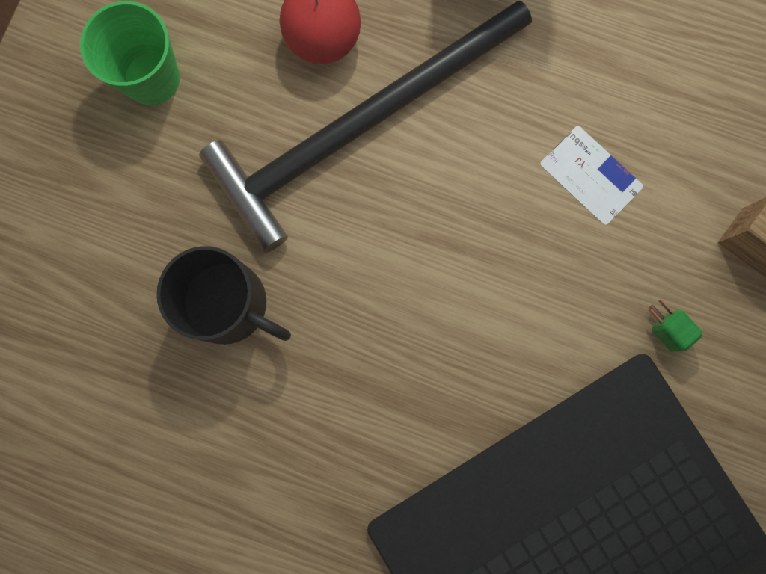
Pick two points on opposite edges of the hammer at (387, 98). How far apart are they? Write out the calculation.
Physical span ≈ 33.3 cm
Opposite edges: (230, 203), (526, 6)
Apparent span = √((526 - 230)² + (203 - 6)²) = 356 px
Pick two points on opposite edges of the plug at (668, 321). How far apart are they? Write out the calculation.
Physical span ≈ 5.1 cm
Opposite edges: (652, 304), (691, 346)
Apparent span = √((691 - 652)² + (346 - 304)²) = 57 px
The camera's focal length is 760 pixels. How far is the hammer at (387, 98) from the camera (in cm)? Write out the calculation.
Distance = focal length × physical span / apparent span = 760 × 33.3 / 356 = 71.1 cm
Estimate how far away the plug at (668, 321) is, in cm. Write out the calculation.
Distance = focal length × physical span / apparent span = 760 × 5.1 / 57 = 68.0 cm
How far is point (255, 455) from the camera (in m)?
0.688
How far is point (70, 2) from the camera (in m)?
0.741
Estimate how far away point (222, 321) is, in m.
0.699
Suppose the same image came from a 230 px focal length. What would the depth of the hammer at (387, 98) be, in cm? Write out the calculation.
Distance = focal length × physical span / apparent span = 230 × 33.3 / 356 = 21.5 cm
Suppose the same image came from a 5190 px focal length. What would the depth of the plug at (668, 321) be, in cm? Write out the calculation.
Distance = focal length × physical span / apparent span = 5190 × 5.1 / 57 = 464.4 cm
